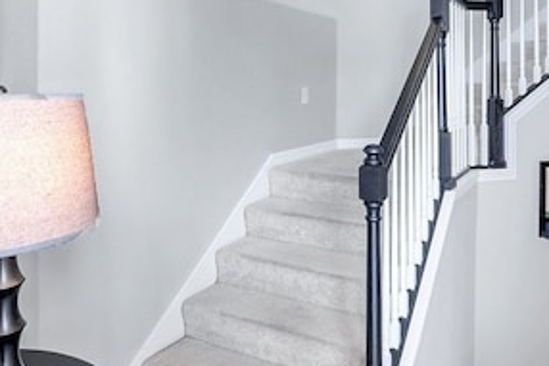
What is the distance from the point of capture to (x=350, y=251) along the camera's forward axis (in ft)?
9.18

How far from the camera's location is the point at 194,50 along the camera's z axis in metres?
2.64

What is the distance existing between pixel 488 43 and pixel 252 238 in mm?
1714

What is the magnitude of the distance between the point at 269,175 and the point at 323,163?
38cm

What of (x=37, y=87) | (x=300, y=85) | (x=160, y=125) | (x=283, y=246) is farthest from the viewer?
(x=300, y=85)

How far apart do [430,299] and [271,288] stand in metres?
0.80

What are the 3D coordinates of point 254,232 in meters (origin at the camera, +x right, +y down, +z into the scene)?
(-0.10, 0.26, 3.13)

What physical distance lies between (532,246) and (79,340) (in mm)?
2500

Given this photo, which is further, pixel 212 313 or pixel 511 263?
pixel 511 263

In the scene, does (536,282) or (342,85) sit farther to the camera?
(342,85)

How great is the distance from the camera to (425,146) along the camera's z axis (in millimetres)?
2457

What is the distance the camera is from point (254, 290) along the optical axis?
2811 millimetres

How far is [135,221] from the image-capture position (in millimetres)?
2402

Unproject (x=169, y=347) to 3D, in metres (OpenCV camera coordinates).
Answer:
(-0.47, 0.73, 2.66)

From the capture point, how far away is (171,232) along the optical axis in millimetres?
2636

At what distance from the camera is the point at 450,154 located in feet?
8.65

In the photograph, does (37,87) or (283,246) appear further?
(283,246)

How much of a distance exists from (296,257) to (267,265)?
148 millimetres

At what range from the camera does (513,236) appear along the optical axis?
3.18 meters

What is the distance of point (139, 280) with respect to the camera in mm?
2466

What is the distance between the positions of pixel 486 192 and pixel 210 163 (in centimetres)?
157

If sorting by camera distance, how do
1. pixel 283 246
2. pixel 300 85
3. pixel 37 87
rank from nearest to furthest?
pixel 37 87 < pixel 283 246 < pixel 300 85

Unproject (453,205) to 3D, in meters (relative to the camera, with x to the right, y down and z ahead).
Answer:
(0.87, 0.10, 2.62)
